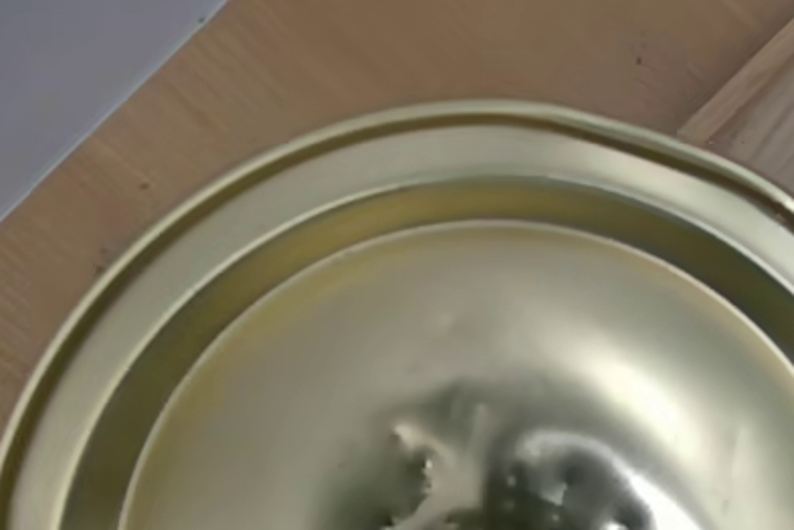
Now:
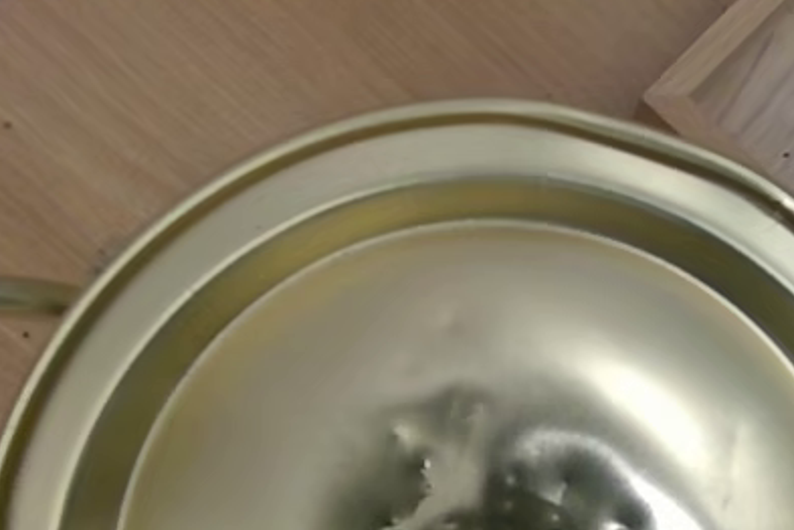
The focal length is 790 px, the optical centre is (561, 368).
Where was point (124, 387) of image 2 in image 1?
moved
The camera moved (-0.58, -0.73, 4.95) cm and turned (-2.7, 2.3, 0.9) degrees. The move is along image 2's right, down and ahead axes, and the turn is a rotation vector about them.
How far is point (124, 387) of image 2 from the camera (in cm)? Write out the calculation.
Match in image 1: it moved, so can't triangulate
Estimated depth ≈ 13.4 cm
